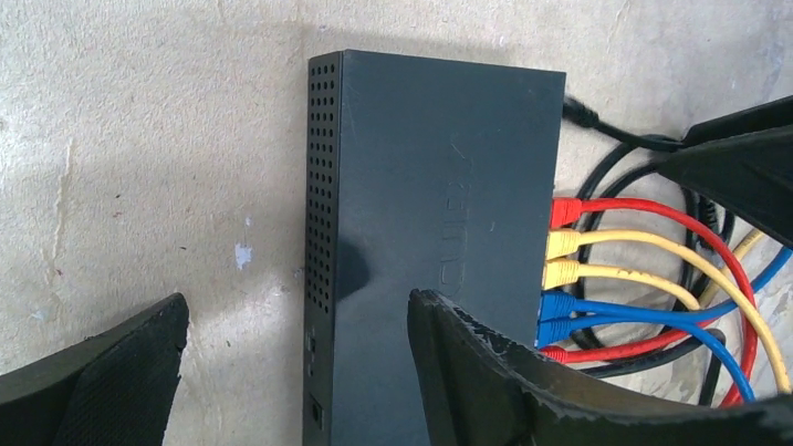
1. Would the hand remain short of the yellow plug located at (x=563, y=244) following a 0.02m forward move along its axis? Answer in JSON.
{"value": true}
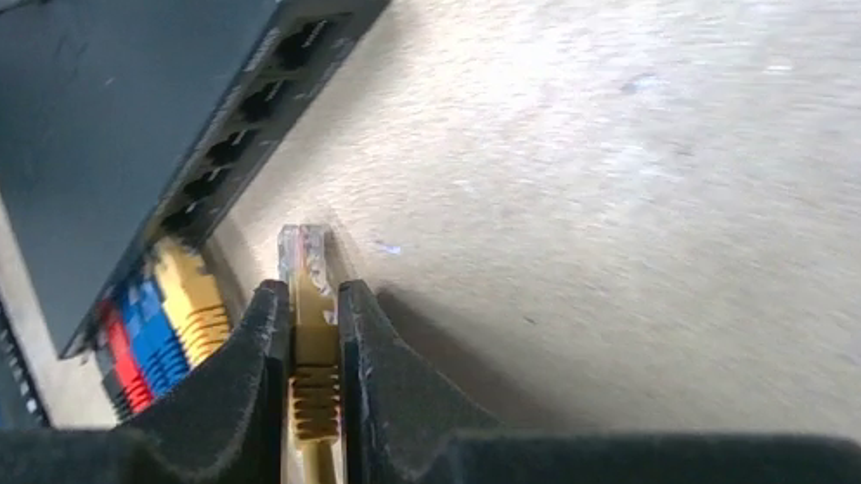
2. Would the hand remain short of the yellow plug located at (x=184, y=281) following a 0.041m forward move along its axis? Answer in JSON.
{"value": false}
